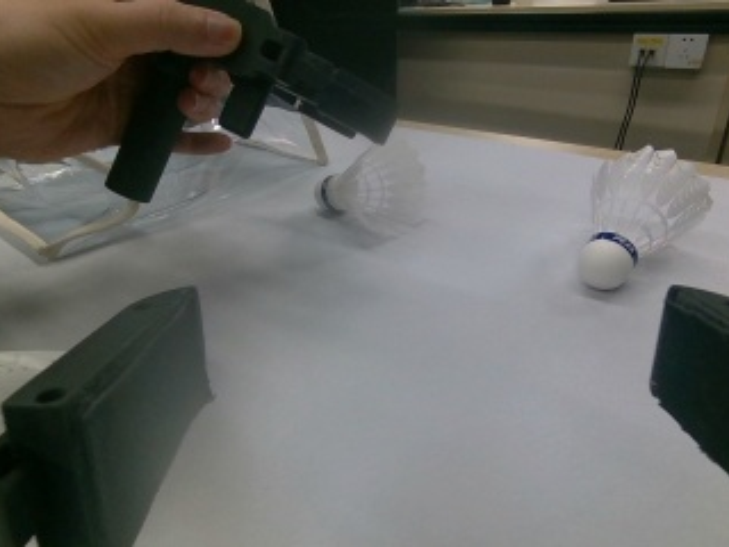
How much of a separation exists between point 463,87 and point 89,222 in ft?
4.844

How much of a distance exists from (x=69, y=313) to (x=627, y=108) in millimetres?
1478

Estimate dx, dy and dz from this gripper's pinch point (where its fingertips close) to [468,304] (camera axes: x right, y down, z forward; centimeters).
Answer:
(3.9, 0.9, 13.6)

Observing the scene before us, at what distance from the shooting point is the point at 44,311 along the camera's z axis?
274 mm

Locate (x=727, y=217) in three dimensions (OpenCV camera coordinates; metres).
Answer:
(0.237, -0.036, 0.310)

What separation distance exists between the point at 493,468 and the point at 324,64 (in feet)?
0.587

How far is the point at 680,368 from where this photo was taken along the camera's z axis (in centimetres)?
8.1

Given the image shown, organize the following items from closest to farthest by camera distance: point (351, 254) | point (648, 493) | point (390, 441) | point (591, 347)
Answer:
point (648, 493)
point (390, 441)
point (591, 347)
point (351, 254)

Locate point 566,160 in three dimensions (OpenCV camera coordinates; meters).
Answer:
(0.176, -0.098, 0.423)

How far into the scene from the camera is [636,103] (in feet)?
4.362

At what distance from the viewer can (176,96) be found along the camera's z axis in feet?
0.808

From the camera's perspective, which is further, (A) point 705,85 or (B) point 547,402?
(A) point 705,85

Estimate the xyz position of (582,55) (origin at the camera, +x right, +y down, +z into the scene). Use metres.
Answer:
(0.613, -0.612, 1.360)

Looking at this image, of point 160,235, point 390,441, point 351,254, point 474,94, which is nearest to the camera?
point 390,441

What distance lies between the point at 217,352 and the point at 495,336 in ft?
0.420

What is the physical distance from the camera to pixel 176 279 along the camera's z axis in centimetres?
29.5

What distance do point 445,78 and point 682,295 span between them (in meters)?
1.712

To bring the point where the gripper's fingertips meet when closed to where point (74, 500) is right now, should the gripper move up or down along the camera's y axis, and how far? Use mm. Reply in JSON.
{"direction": "down", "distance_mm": 21}

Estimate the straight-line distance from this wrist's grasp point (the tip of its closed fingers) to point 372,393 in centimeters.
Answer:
9.7

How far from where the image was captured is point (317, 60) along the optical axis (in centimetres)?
22.0

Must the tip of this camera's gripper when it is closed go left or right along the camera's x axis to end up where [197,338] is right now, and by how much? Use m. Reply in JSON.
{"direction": "left", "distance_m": 0.044}

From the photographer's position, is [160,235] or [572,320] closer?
[572,320]

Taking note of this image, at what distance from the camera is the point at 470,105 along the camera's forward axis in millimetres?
1634

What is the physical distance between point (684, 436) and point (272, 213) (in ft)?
0.954

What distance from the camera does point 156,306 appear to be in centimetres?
8.4

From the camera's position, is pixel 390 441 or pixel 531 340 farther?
pixel 531 340

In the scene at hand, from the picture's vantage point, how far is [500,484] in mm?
158
